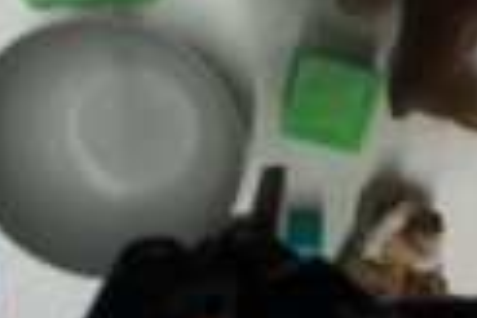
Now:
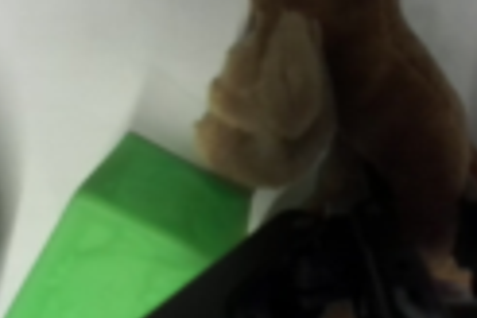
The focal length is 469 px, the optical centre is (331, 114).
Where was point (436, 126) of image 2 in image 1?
out of view
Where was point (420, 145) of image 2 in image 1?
out of view
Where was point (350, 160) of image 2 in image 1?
[416, 13]
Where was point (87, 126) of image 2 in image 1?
[281, 47]
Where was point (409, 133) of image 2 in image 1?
out of view
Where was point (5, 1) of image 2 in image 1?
out of view
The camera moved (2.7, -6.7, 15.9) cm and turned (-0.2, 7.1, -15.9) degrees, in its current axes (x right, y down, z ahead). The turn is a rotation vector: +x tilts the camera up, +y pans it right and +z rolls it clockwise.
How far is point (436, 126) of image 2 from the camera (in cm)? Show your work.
In image 1: out of view, so can't triangulate
Estimated depth ~ 13.2 cm
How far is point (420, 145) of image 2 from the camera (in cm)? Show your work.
In image 1: out of view, so can't triangulate
Estimated depth ~ 13.3 cm
